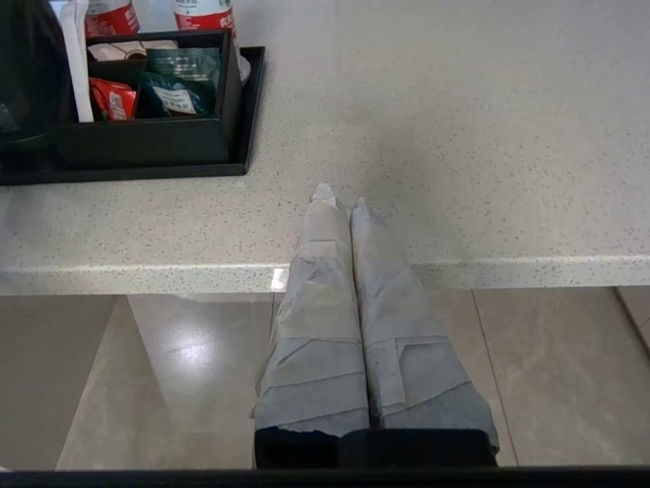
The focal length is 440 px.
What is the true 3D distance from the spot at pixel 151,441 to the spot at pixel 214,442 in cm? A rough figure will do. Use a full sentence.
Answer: The real-world distance between the spot at pixel 151,441 and the spot at pixel 214,442 is approximately 17 centimetres.
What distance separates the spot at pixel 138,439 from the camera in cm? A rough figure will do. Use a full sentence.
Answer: Looking through the camera, the spot at pixel 138,439 is about 112 centimetres away.
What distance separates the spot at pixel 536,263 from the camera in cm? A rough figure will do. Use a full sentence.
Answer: The depth of the spot at pixel 536,263 is 35 centimetres.
